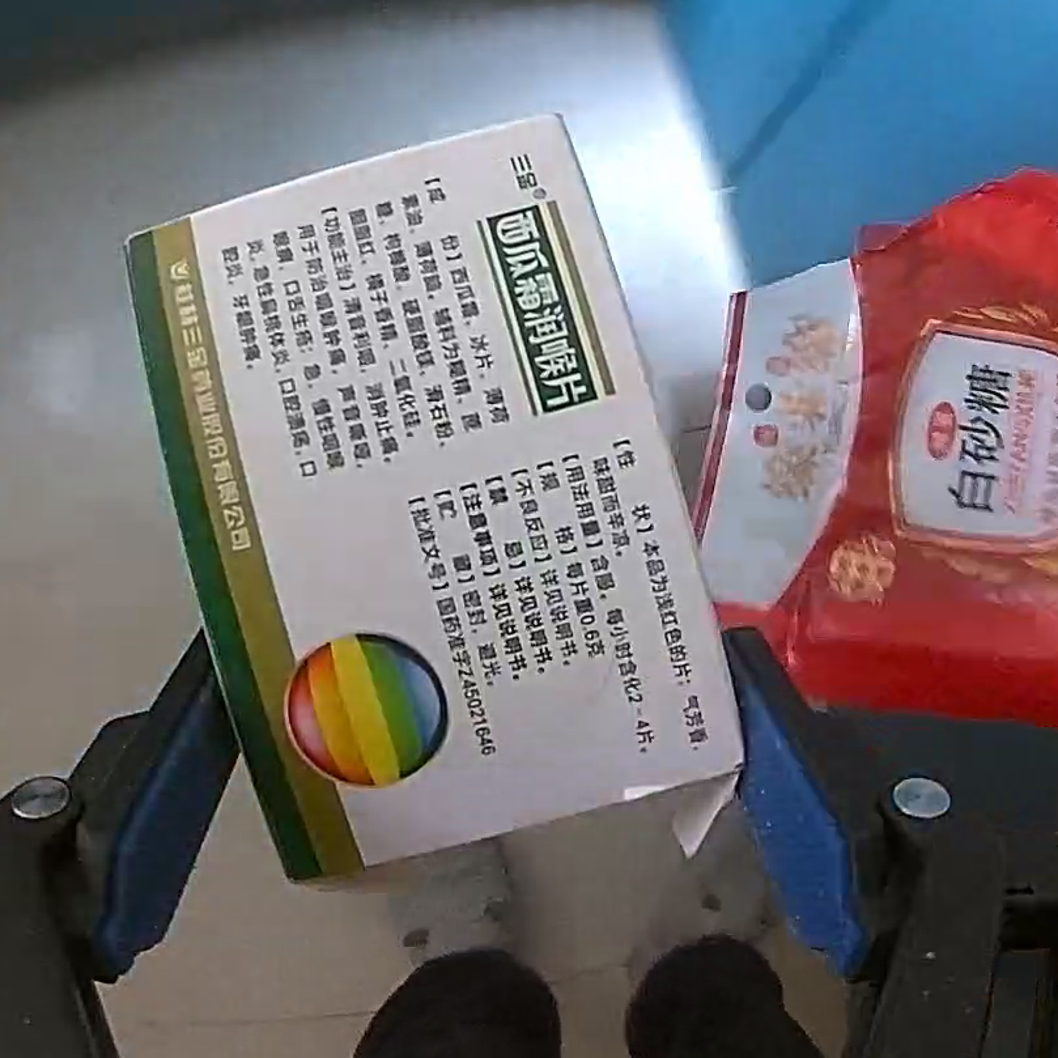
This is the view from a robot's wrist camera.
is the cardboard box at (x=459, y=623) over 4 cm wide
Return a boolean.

true

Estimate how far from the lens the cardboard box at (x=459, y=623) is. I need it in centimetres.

9.4

